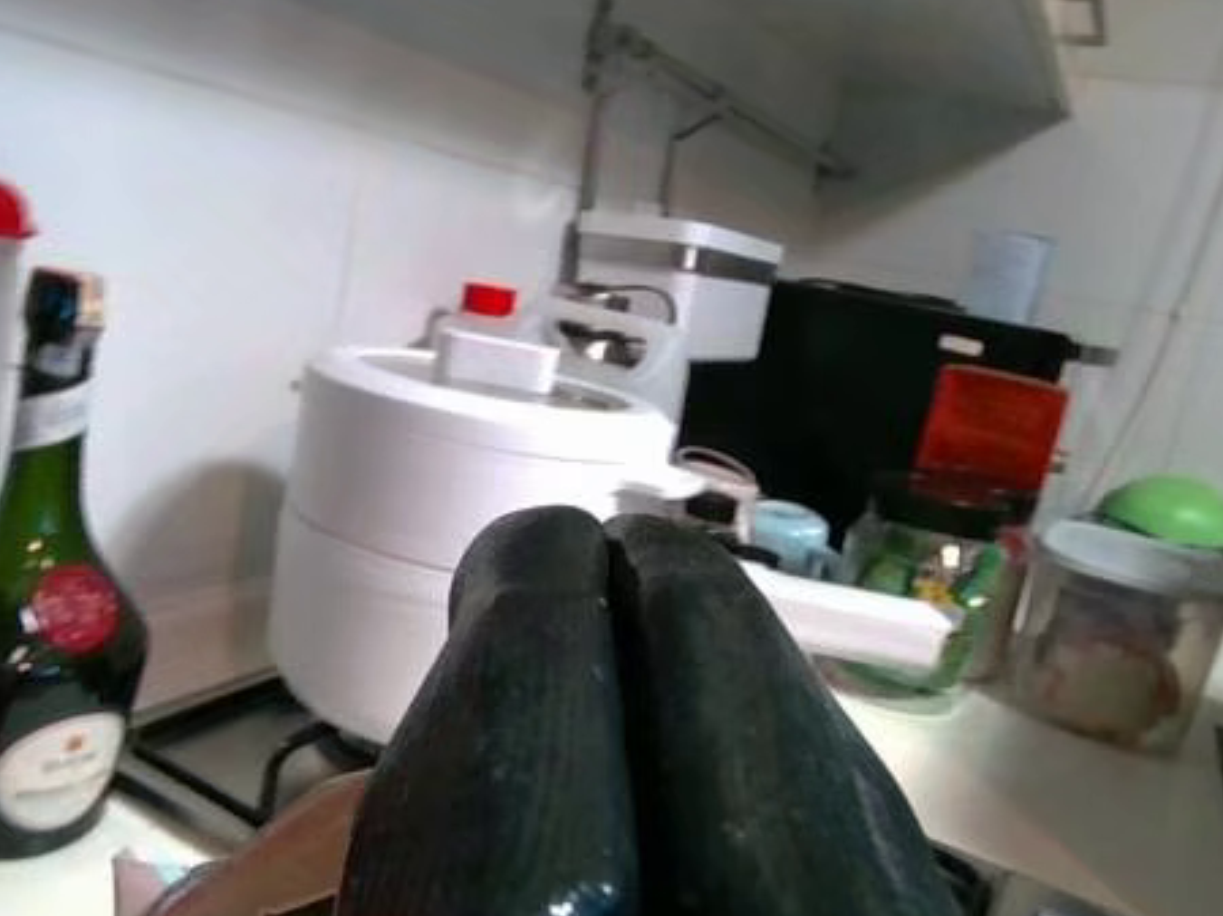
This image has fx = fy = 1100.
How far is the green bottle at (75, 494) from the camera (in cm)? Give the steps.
Physical span: about 22.3 cm
Opposite edges: (36, 851), (100, 278)
Span in the image = sqrt((100 - 36)^2 + (851 - 278)^2) = 577 px
Depth = focal length * physical span / span in the image = 1100 * 22.3 / 577 = 42.5 cm
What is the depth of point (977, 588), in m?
0.79
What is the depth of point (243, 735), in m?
0.55
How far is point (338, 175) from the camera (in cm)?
66.7
